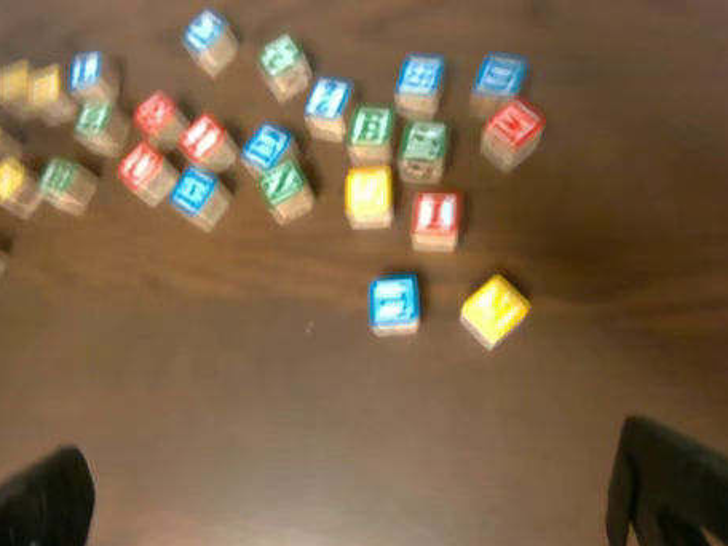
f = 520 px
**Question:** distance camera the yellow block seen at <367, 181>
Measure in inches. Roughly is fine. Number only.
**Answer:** 15

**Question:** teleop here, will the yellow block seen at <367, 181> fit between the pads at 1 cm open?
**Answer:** Nope.

